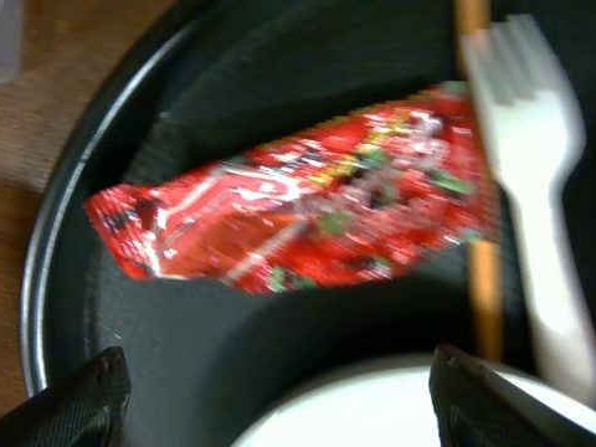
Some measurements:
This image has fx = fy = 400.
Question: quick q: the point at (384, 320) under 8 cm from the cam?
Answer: No.

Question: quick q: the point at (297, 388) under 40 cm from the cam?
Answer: Yes.

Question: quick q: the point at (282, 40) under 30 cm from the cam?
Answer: Yes.

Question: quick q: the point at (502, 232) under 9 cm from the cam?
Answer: No.

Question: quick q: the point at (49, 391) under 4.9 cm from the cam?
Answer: No.

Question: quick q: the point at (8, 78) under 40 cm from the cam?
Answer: Yes.

